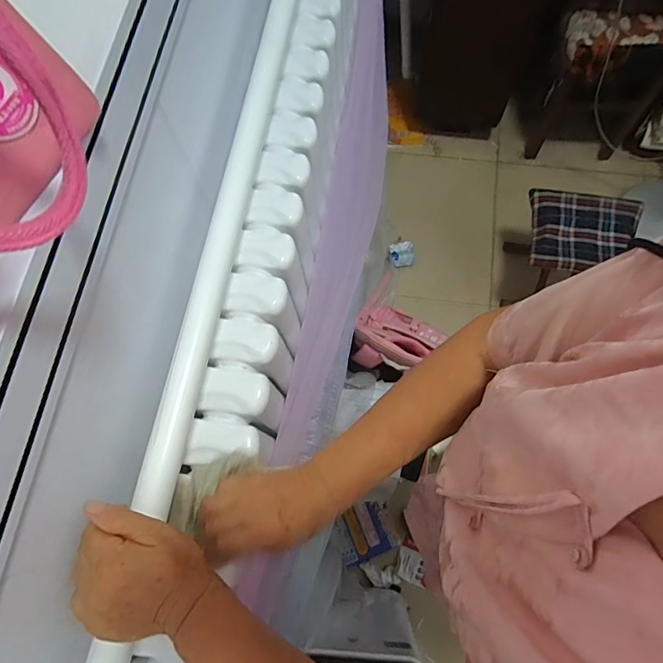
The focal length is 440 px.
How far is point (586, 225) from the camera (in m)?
1.238
